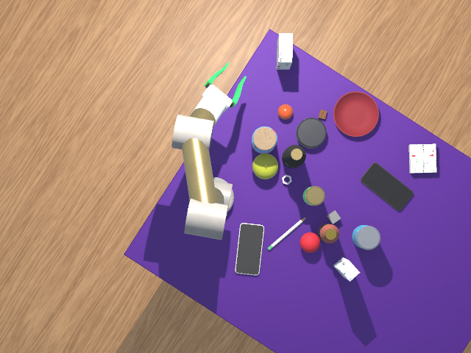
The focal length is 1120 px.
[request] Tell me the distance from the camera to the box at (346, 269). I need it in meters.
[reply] 3.0
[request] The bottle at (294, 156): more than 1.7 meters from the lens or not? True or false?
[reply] true
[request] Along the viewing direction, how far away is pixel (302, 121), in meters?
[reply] 3.1
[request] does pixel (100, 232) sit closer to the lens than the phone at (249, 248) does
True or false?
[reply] false
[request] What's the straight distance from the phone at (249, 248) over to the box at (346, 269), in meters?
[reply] 0.3
